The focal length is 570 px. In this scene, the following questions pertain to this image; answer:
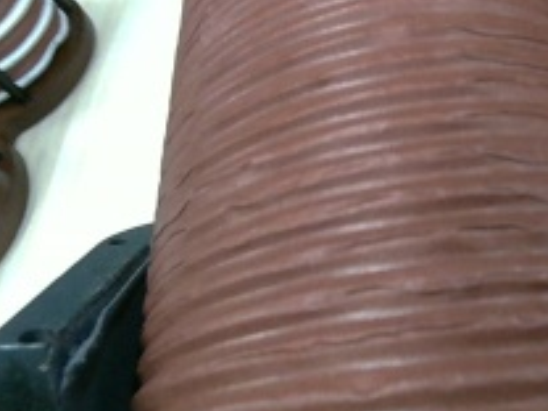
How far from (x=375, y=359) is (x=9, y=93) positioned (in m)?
0.312

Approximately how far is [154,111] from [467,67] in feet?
0.857

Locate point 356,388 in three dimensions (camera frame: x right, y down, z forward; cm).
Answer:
(0.7, 1.5, 4.6)

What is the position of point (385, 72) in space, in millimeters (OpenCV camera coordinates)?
(12, -14, 59)

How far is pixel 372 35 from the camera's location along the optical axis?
2.41 inches

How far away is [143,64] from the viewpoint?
1.070 feet

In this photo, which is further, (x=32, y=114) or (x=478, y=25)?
(x=32, y=114)

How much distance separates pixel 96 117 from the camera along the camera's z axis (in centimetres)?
31.7

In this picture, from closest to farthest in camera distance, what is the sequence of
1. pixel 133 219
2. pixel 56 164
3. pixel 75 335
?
pixel 75 335 → pixel 133 219 → pixel 56 164

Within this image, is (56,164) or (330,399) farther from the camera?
(56,164)

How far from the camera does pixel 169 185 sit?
7.5 cm

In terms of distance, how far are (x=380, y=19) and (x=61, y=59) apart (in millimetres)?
302

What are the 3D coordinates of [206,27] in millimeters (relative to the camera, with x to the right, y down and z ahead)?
(-9, -24, 79)

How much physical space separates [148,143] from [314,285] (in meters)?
0.254

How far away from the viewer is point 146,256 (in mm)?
84

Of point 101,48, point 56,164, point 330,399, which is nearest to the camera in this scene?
point 330,399

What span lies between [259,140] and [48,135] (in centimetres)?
28.6

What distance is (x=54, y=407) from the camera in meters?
0.067

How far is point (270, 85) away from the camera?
0.065m

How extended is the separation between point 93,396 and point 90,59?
0.303 meters

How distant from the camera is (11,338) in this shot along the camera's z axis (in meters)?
0.067

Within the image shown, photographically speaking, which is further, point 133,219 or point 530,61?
point 133,219

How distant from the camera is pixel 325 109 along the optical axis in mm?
59
